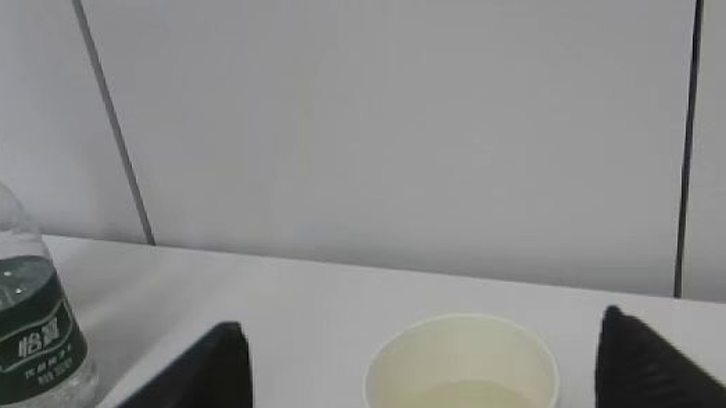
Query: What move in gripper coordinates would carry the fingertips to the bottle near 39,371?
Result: Left 19.8 cm, then down 15.0 cm, then forward 20.1 cm.
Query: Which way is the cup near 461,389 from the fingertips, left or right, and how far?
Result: Right 1.9 cm.
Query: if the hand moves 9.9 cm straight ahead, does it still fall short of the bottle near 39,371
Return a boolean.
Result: True
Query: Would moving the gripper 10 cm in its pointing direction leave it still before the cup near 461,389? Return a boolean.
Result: True
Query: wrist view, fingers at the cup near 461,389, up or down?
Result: Down.
